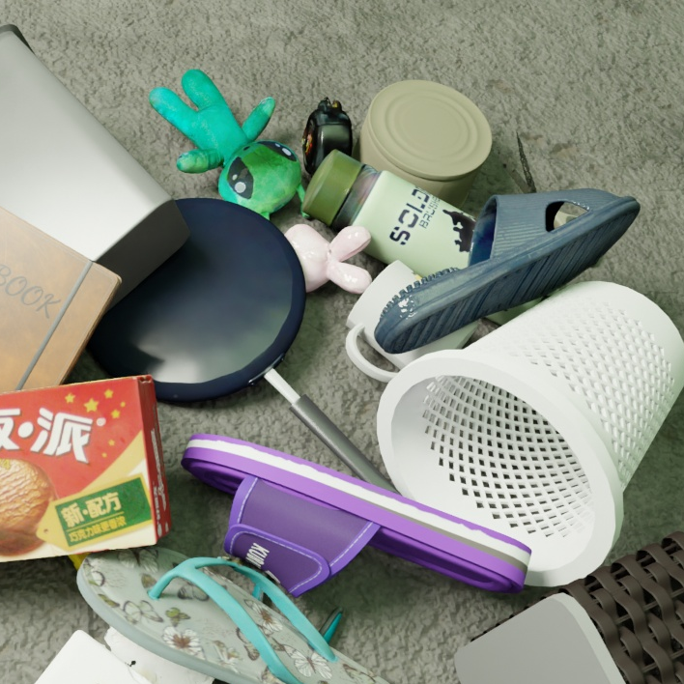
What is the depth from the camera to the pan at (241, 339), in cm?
74.2
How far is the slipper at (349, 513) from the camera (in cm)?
64.8
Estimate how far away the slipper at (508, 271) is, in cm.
72.5
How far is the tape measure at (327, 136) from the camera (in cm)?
87.5
